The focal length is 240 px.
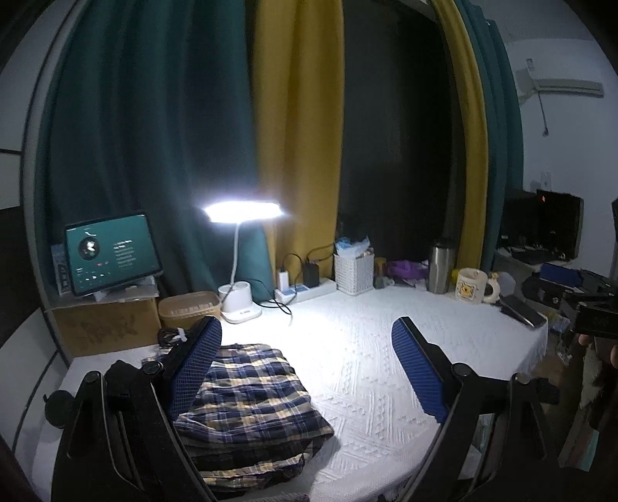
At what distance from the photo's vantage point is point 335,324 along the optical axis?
0.553 meters

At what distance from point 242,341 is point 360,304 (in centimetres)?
33.9

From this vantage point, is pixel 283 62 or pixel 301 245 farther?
pixel 301 245

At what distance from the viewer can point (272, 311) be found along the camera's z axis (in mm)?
623

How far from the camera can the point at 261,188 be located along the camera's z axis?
51.5 cm

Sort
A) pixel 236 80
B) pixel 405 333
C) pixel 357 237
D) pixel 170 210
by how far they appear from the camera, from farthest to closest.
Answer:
1. pixel 357 237
2. pixel 170 210
3. pixel 236 80
4. pixel 405 333

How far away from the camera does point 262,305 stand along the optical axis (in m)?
0.661

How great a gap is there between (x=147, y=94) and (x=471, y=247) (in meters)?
1.223

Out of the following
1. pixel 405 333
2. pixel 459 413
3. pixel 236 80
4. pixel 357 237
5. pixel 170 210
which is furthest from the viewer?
pixel 357 237

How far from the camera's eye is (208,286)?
1.969 ft

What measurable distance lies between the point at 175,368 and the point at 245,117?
52.5 centimetres

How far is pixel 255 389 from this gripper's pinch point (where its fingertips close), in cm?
24.7

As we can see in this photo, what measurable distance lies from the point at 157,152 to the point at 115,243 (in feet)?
0.774

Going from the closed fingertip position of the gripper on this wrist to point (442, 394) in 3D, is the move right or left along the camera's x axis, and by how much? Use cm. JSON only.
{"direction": "right", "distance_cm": 4.6}

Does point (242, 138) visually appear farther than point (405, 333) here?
Yes

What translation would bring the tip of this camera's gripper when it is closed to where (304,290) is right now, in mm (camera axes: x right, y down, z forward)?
(-6, 71, 558)

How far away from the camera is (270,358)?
0.379 meters

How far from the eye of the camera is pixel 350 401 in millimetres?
324

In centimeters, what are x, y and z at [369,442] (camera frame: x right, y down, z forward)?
(8.6, 25.9, 24.1)

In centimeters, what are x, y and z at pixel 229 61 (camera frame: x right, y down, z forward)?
(-18.4, -45.8, 39.5)

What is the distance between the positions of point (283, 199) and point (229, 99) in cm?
31.4

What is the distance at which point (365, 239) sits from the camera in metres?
0.665

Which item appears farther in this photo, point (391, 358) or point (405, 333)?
point (391, 358)

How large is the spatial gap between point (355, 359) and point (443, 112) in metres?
1.066

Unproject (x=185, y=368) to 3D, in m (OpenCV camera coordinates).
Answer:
(-0.045, 0.042, 0.071)

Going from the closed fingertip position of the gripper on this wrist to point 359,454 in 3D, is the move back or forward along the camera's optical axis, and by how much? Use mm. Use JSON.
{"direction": "forward", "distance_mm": 92}

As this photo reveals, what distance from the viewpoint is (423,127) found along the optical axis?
835 millimetres
